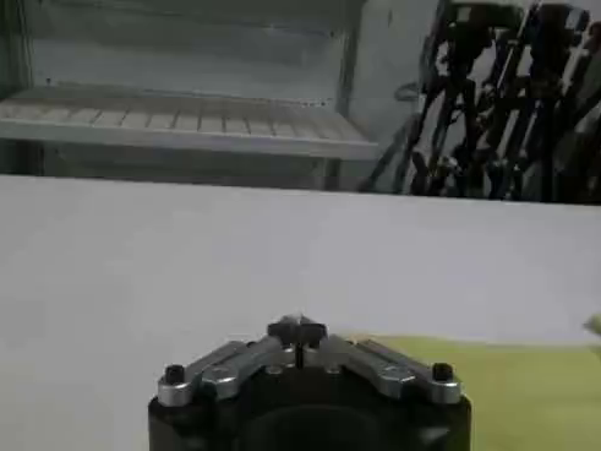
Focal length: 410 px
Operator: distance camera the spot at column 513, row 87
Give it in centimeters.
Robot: 111.8
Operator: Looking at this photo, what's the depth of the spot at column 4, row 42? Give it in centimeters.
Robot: 97.5
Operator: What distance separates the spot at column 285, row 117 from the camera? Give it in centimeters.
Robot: 110.0
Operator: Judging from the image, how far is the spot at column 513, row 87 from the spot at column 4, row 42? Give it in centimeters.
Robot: 133.1
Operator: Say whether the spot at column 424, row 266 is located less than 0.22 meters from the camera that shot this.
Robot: No
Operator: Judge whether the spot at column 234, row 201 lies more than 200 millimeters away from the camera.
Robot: Yes
